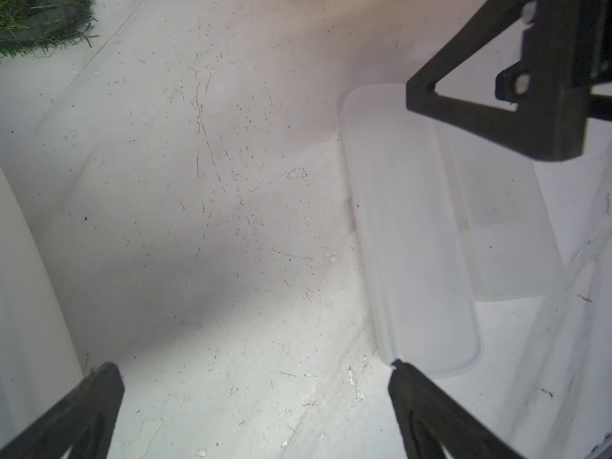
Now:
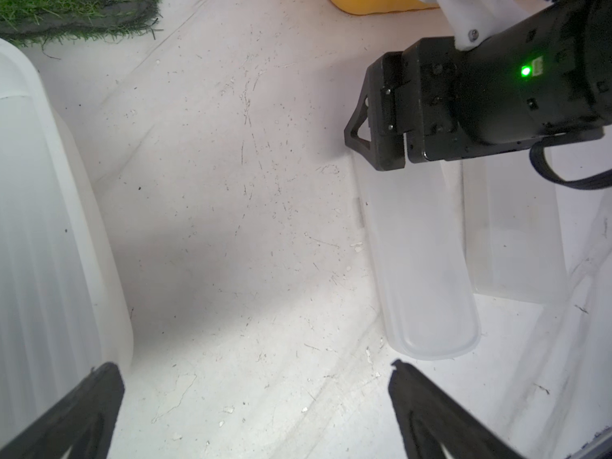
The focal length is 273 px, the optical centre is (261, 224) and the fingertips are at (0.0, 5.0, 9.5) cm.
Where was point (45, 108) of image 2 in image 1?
out of view
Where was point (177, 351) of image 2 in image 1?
[140, 395]
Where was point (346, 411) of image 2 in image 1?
[330, 440]
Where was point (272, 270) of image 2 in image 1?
[239, 293]
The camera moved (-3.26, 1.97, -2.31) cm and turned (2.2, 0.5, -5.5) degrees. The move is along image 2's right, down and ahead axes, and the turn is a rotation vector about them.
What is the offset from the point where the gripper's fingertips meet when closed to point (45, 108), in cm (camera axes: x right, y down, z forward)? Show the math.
Match in image 1: out of view, so can't triangulate
Depth by eye ≈ 16.2 cm
Right of the camera ≈ -12.9 cm
Down from the camera ≈ -6.5 cm
Offset = (right, down, depth) - fingertips = (-12.9, -6.5, 16.2) - (0.0, 5.0, 9.5) = (-12.9, -11.5, 6.7) cm
Between the fingers? no
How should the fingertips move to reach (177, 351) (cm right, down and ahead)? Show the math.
Match in image 1: (140, 395)
Lens distortion: small
Corrected for the turn = (140, 395) rotated by (-2.2, -0.5, 5.5) degrees = (117, 398)
Parallax in x = 117 - 177 = -60 px
Pixels from centre = 117 - 261 = -144 px
Depth = (focal length * move right - pixels from centre * move ahead) / parallax = (273 * (-3.26) - (-144) * (-2.31)) / (-60) = (-889.98 - 332.64) / (-60) = -1222.62 / (-60) = 20.4 cm
Right of the camera ≈ -6.2 cm
Down from the camera ≈ 8.9 cm
Offset = (right, down, depth) - fingertips = (-6.2, 8.9, 20.4) - (0.0, 5.0, 9.5) = (-6.2, 3.9, 10.9) cm
Between the fingers? no
